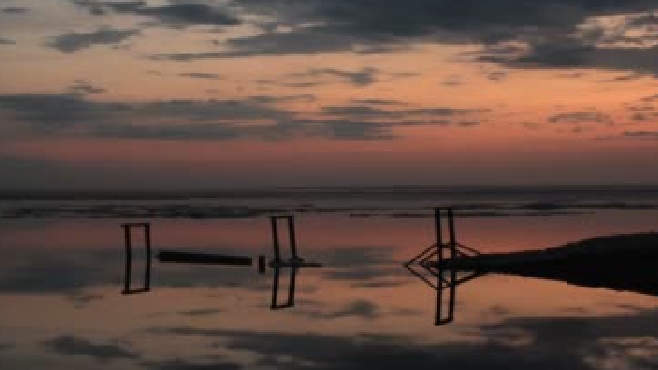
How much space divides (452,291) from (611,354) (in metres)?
12.5

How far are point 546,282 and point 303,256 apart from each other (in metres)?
15.8

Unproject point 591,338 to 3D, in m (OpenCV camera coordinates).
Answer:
(6.86, 3.99, 23.45)

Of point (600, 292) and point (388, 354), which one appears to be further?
point (600, 292)

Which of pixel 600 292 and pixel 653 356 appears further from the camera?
pixel 600 292

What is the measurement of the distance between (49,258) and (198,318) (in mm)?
20201

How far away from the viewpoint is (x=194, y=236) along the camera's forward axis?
6183 centimetres

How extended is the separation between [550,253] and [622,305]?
471 inches

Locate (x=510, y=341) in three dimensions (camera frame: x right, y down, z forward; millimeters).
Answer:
(4656, 4027, 23031)

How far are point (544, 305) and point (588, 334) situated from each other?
18.1 feet

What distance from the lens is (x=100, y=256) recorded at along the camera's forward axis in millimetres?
46372

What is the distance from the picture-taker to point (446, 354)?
21.2m

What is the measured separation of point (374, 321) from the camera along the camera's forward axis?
2618 cm

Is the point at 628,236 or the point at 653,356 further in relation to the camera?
the point at 628,236

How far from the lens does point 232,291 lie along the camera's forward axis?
3364 cm

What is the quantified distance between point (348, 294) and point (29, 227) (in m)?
43.8

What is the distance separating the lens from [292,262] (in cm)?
4181

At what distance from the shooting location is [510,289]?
1336 inches

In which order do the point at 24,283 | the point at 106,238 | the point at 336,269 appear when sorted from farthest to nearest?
the point at 106,238
the point at 336,269
the point at 24,283

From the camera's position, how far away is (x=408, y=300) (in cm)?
3085

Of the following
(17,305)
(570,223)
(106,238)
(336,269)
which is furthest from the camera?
(570,223)

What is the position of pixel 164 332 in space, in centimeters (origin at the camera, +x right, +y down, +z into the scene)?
(-446, 399, 2394)

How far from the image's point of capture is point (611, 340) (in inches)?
912
